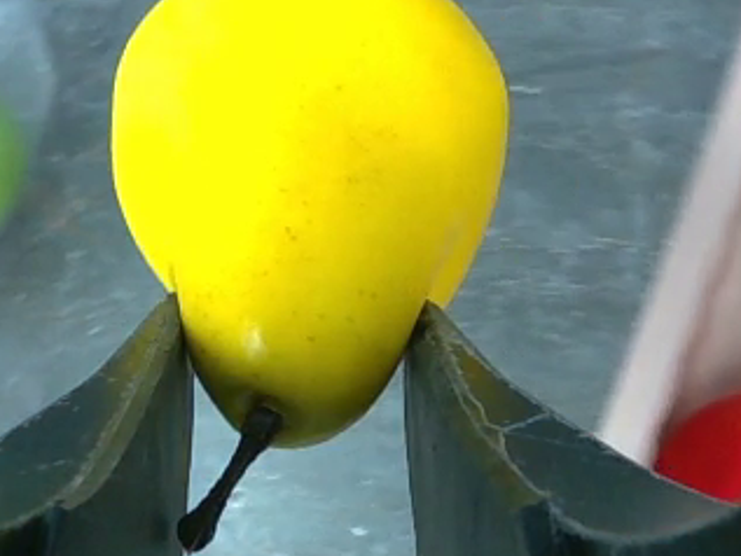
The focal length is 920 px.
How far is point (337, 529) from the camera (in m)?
0.423
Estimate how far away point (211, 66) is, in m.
0.134
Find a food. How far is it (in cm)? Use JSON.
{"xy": [309, 113], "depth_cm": 13.0}
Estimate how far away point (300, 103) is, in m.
0.130
